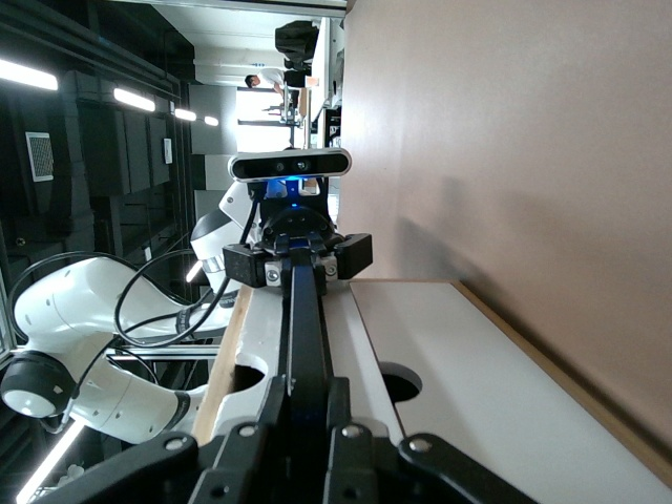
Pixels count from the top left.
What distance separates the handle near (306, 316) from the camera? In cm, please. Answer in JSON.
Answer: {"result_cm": 19.6}
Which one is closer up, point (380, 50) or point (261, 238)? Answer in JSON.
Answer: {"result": "point (261, 238)"}
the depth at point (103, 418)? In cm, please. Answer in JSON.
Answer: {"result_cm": 60.7}
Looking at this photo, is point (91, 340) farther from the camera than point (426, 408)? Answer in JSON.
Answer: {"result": true}
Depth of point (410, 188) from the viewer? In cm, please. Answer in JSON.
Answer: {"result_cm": 56.6}
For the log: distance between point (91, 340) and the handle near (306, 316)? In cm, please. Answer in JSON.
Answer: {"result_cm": 51.4}
